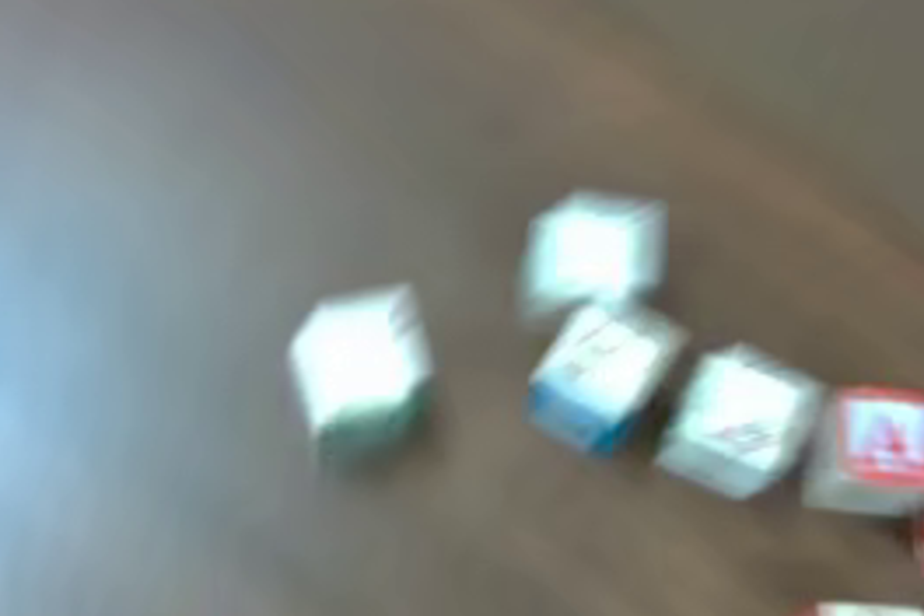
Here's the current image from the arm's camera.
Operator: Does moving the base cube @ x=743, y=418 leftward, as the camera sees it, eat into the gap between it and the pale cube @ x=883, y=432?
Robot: no
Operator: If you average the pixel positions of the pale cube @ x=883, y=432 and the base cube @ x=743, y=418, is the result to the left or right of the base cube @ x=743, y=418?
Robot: right
